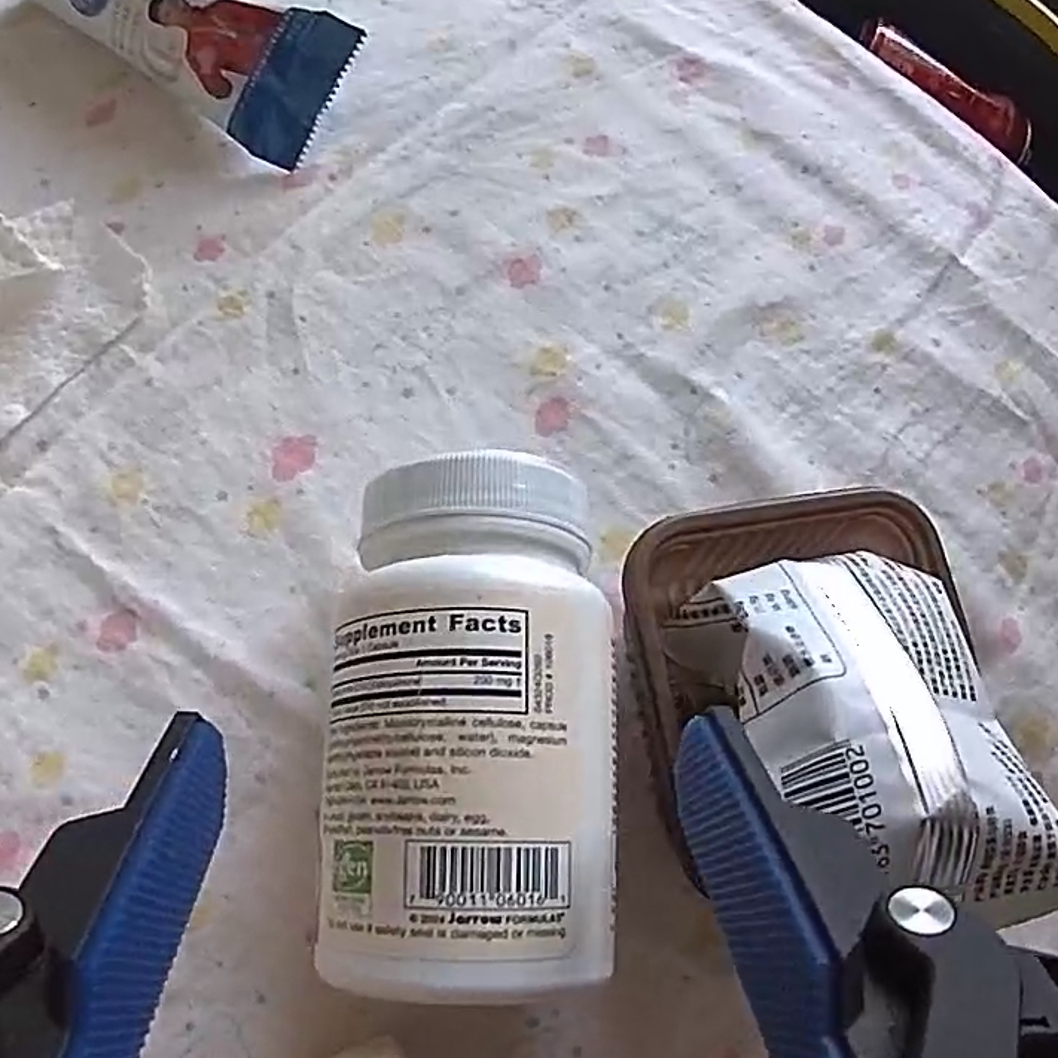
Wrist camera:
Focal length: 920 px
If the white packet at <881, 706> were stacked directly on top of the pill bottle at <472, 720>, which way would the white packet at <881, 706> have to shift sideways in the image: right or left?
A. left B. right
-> A
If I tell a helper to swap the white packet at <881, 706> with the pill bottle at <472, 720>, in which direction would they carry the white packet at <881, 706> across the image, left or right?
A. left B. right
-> A
